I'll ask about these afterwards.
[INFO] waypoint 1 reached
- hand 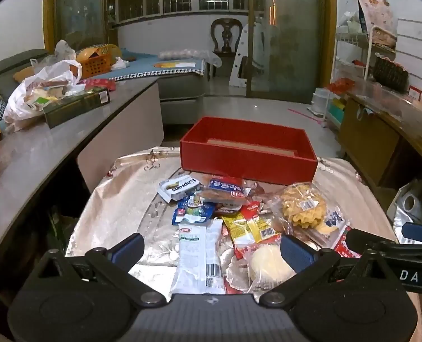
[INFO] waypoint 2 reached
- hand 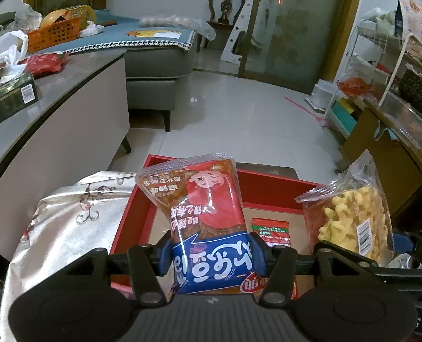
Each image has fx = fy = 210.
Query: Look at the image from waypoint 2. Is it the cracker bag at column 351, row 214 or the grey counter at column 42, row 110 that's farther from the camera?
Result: The grey counter
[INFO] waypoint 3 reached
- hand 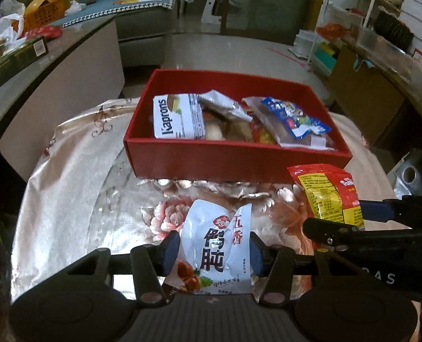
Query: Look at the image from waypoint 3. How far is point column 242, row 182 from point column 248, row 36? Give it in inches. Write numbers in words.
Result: Seventy inches
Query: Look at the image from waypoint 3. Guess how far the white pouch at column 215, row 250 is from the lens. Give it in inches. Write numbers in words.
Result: Five inches
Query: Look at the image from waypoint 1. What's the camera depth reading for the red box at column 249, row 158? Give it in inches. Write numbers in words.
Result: Sixteen inches
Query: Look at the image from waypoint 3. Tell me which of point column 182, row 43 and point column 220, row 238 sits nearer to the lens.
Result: Point column 220, row 238
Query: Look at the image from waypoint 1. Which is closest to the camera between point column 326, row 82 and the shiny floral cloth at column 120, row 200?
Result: The shiny floral cloth at column 120, row 200
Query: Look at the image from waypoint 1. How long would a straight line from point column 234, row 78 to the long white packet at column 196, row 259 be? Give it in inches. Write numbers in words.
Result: Ninety-two inches
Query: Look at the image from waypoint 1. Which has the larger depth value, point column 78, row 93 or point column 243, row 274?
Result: Point column 78, row 93
